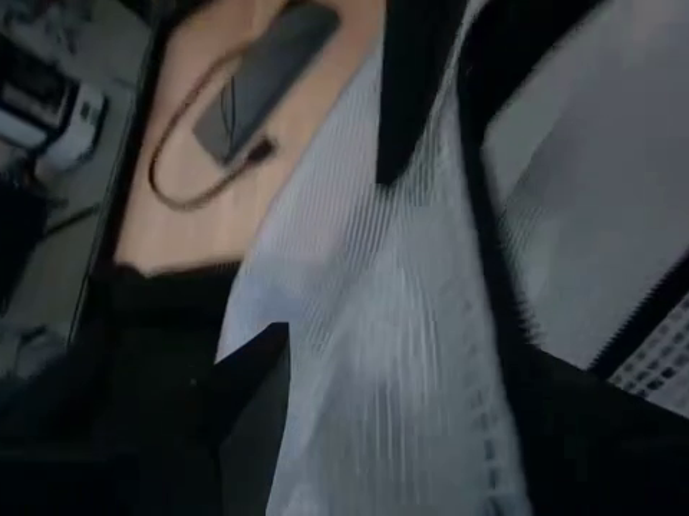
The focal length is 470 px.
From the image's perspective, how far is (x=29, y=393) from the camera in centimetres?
30.0

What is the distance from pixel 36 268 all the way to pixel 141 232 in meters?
3.175

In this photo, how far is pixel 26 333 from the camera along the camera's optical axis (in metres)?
2.393

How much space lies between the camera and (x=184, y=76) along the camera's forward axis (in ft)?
1.754

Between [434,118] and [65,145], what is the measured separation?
12.570ft

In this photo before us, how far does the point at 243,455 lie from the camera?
0.216 feet

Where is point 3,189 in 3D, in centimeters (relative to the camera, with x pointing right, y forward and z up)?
(-231.2, 303.2, 46.2)

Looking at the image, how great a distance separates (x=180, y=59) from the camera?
0.561 metres

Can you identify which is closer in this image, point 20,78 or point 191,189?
point 191,189

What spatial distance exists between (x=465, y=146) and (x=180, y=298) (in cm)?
25.7

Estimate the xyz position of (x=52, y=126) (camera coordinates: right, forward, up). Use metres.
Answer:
(-2.067, 3.186, 0.929)

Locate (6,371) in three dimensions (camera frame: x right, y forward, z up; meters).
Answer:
(-1.711, 2.255, -0.578)

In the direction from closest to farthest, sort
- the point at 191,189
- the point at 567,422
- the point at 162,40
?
1. the point at 567,422
2. the point at 191,189
3. the point at 162,40

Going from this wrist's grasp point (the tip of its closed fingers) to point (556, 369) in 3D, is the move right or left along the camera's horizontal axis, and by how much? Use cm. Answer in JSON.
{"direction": "right", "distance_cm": 2.9}

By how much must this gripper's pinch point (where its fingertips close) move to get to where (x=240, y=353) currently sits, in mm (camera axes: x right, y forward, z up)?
(-25, -24, 2)

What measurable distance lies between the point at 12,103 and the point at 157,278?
356.7cm

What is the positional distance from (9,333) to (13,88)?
1767 mm

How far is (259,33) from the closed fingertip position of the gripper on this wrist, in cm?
44.0

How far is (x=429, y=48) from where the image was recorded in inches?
3.81

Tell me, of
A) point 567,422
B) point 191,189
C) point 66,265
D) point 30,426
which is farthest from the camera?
point 66,265

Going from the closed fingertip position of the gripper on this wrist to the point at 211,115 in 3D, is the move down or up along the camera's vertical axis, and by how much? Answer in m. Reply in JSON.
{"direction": "up", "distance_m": 0.162}

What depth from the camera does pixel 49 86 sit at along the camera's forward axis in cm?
323.2

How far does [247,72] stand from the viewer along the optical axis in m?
0.445

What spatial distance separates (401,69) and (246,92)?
14.52 inches

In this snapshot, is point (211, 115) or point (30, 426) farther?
point (211, 115)

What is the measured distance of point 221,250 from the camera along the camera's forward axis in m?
0.379

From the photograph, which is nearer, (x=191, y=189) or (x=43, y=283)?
(x=191, y=189)
